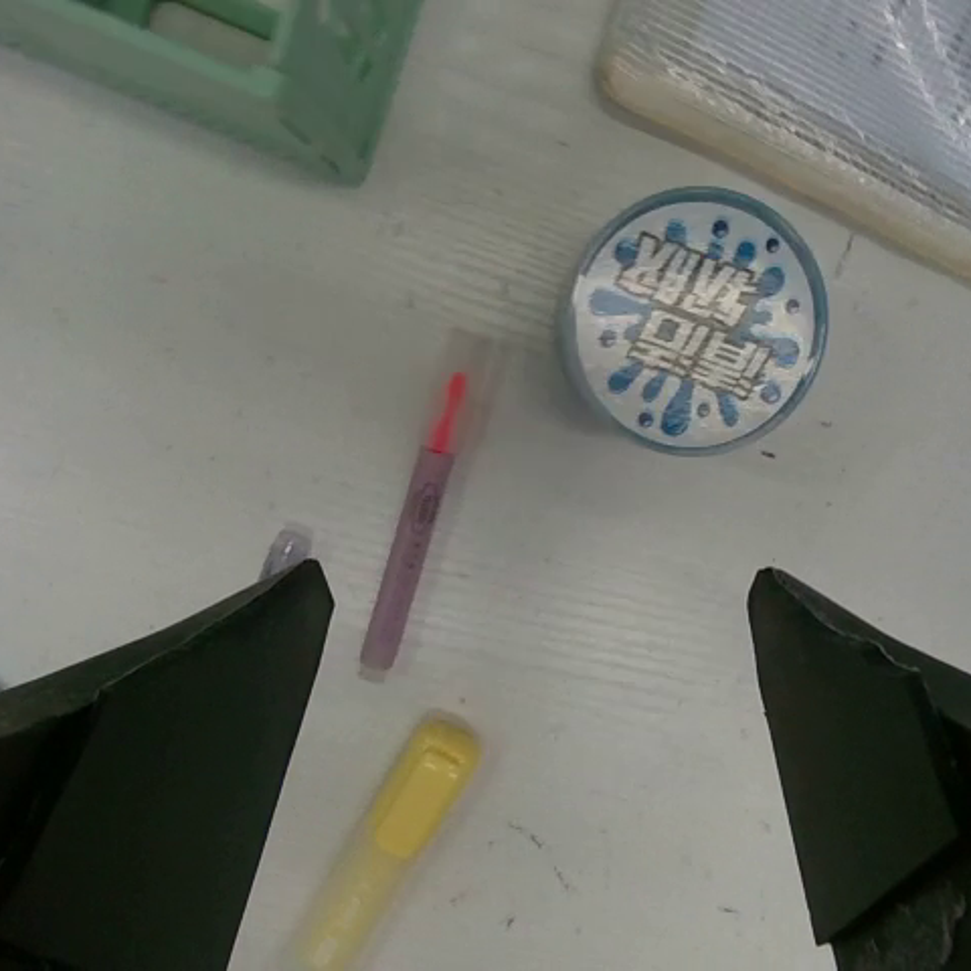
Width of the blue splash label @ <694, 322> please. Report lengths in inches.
2.3 in

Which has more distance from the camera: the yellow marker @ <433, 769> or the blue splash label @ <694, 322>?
the yellow marker

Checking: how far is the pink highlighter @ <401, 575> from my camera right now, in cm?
26.2 cm

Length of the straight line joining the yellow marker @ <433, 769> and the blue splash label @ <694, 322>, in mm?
171 mm

